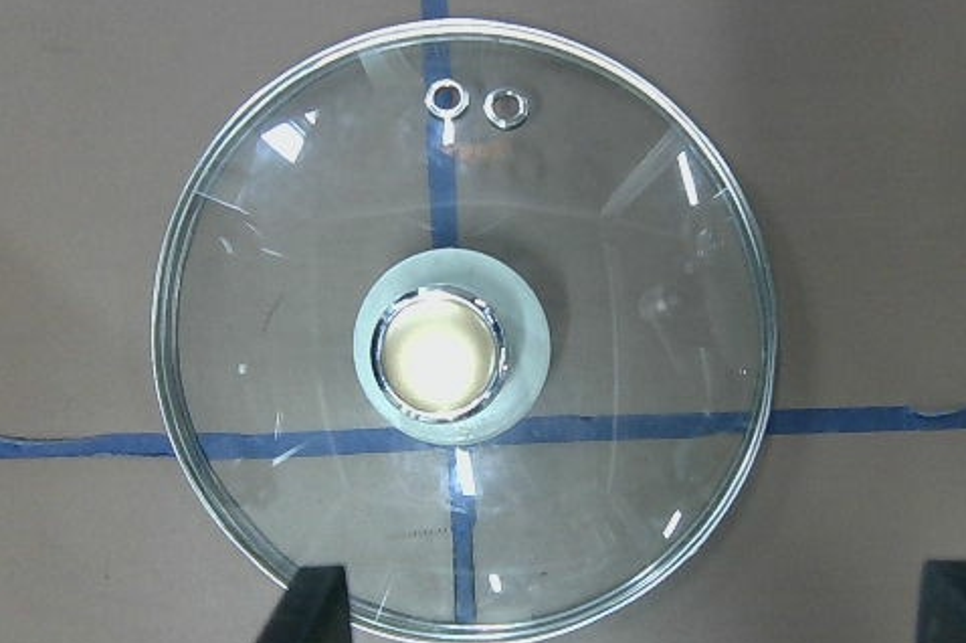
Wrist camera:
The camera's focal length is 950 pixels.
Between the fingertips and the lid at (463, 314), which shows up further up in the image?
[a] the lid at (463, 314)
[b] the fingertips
a
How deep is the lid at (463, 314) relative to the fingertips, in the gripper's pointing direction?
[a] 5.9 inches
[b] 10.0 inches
a
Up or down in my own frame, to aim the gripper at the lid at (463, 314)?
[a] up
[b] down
a
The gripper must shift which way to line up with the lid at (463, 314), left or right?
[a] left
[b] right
a
